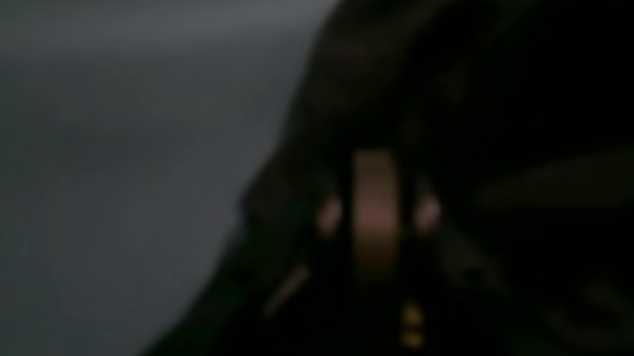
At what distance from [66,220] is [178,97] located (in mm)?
37

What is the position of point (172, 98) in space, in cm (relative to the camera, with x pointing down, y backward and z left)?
(-1.8, -13.3, 3.2)

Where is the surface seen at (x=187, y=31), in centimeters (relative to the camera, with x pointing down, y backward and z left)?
(-3.3, -13.4, 2.9)

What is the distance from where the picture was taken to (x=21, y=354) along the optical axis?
12.3 cm

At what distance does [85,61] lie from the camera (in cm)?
13.1

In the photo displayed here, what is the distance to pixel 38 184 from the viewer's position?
0.13m

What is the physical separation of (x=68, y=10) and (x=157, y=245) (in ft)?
0.18

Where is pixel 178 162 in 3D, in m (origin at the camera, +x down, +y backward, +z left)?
(-0.003, -0.132, 0.031)

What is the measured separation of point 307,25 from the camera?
0.14 m

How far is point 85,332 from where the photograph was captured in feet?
0.41

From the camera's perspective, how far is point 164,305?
129 millimetres

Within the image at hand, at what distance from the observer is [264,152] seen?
13.5 centimetres

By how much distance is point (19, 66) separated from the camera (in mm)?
128

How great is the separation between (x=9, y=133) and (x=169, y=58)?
1.48 inches

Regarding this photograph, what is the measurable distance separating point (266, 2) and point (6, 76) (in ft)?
0.19

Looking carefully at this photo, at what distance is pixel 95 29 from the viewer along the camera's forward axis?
0.13 metres
